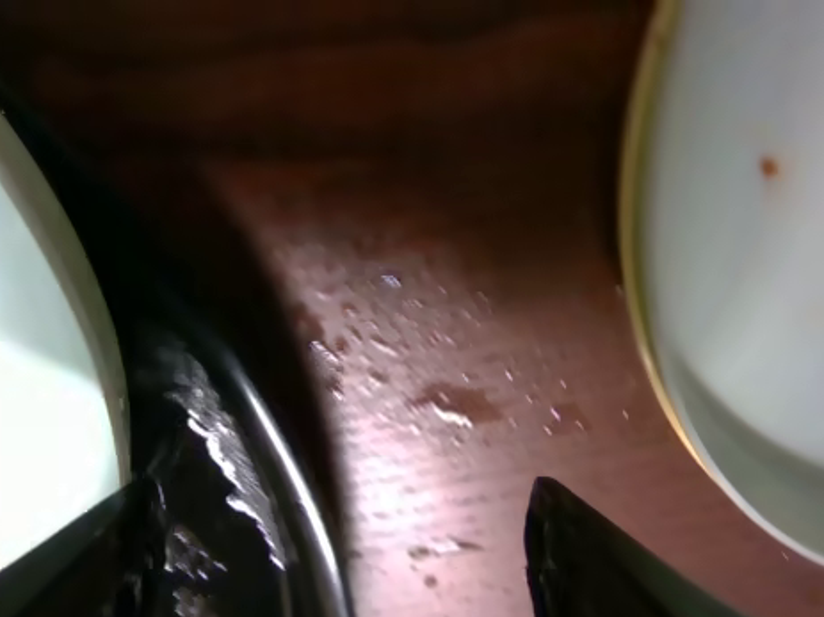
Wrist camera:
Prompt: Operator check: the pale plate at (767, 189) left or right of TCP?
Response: My answer: right.

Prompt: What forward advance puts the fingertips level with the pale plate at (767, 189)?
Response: 3.6 centimetres ahead.

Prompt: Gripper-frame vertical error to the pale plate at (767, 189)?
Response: It's 4.9 centimetres up in the gripper's frame.

